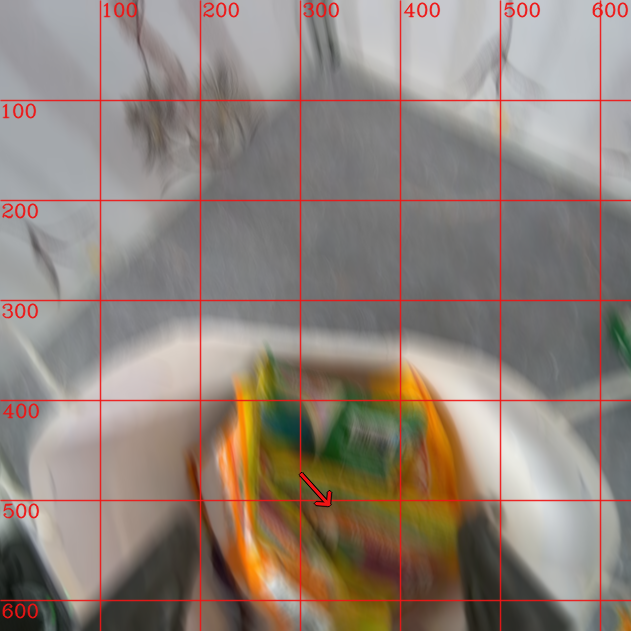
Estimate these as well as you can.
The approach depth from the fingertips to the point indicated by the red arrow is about eight centimetres.
